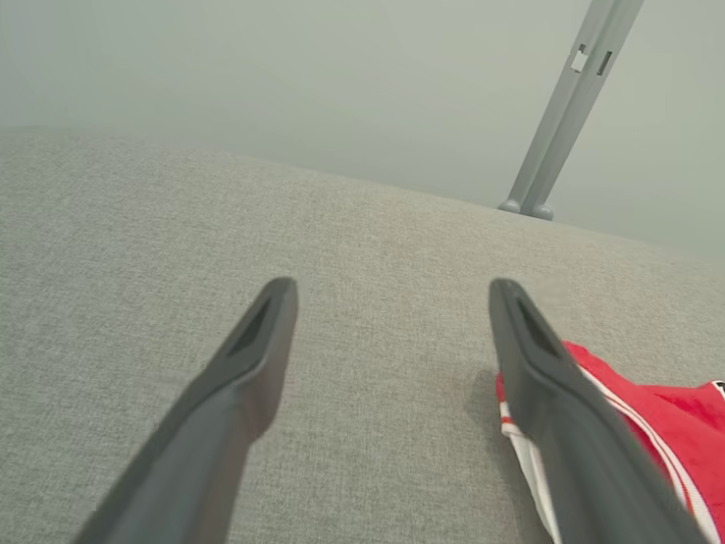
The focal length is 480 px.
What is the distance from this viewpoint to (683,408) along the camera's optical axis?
0.867ft

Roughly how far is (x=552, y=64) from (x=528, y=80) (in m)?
0.040

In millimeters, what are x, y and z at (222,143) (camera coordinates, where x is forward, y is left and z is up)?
(768, 223, 206)

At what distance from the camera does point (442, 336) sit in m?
0.301

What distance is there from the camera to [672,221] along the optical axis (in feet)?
2.759

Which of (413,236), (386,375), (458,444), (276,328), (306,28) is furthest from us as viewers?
(306,28)

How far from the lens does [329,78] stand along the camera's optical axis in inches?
27.85

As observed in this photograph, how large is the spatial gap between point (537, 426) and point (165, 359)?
8.48 inches

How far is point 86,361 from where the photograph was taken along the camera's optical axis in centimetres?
24.0

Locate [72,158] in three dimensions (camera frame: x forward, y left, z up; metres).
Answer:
(0.399, 0.241, 0.095)

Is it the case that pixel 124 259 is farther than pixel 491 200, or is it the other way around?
pixel 491 200

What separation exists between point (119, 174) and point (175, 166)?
4.6cm

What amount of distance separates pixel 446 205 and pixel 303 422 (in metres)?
0.302

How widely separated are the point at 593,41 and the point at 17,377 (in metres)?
0.771

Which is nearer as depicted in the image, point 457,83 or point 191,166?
point 191,166

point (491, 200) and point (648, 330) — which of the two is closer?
point (648, 330)

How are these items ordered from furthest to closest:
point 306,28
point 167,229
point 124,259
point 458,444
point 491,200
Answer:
point 491,200 → point 306,28 → point 167,229 → point 124,259 → point 458,444

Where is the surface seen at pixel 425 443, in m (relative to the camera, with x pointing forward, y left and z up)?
(0.240, -0.032, -0.086)

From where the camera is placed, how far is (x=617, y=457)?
6.4cm

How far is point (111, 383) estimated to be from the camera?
23.4cm

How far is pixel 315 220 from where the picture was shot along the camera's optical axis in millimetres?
383

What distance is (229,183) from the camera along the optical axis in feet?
1.341

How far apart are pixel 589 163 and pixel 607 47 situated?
18.3 cm
